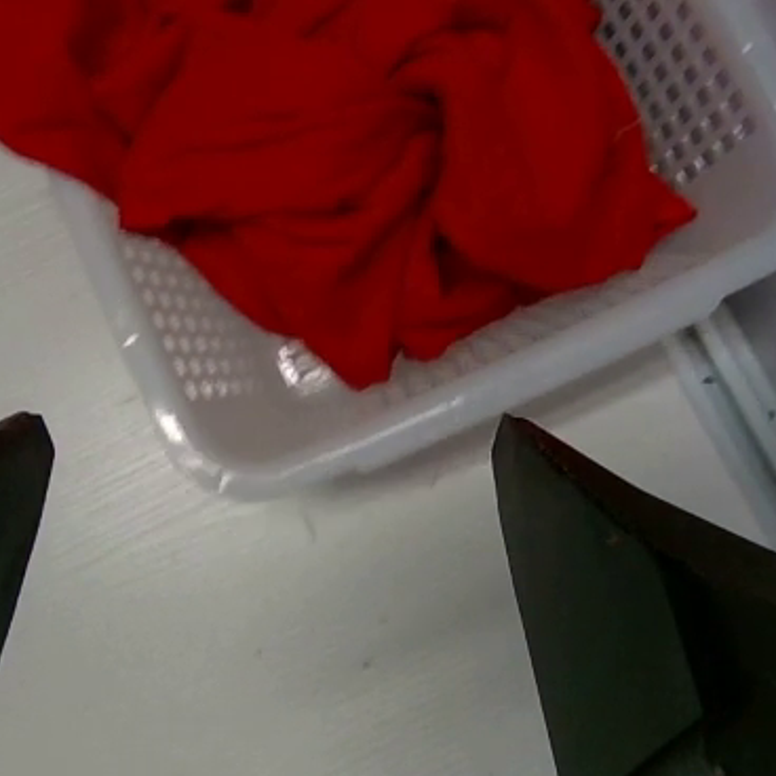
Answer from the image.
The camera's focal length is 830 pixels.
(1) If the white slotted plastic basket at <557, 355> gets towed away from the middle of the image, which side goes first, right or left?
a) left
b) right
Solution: b
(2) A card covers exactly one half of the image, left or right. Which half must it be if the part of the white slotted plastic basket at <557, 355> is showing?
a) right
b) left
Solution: b
